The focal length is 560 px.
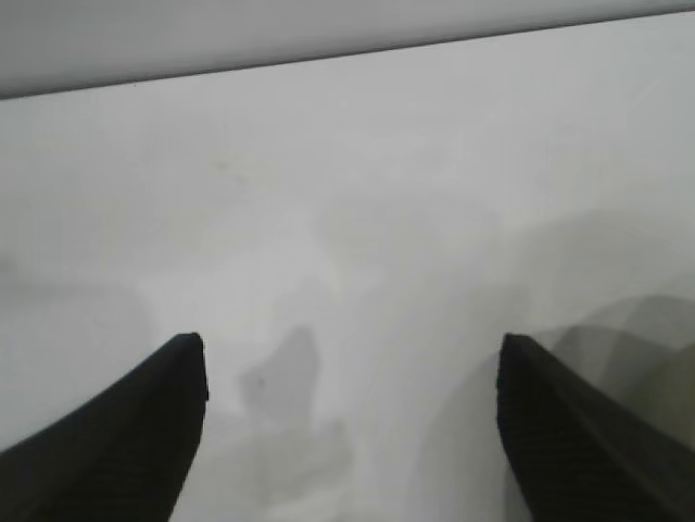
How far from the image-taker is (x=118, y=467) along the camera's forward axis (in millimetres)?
81

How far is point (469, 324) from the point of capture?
0.286m

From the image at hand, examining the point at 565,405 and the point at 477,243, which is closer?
the point at 565,405

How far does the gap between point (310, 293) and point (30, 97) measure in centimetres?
14.8

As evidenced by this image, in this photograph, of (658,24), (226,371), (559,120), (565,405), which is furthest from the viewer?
(658,24)

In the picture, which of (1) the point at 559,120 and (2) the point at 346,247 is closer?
(2) the point at 346,247

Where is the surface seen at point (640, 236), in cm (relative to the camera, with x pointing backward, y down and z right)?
(-33.9, -0.6, 17.2)

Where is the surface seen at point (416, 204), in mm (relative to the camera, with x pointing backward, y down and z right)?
(-294, -22, 33)

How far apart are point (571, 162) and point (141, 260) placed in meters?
0.248

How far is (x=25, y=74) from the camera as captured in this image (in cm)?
24.5

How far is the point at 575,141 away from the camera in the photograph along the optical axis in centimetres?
34.3

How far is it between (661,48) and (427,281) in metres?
0.259

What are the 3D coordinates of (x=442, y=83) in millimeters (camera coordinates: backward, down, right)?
(-321, -93, 50)

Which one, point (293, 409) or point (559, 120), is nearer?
point (293, 409)

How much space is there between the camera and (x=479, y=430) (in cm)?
27.3

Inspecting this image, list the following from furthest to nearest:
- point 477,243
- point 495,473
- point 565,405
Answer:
point 477,243, point 495,473, point 565,405

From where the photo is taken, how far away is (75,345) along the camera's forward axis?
225 mm

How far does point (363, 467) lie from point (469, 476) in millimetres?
54

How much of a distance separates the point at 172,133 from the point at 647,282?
0.276 meters

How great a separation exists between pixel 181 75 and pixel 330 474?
0.200m

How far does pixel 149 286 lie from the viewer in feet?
0.788

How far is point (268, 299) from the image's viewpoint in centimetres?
25.5

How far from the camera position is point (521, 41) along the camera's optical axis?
0.350 m
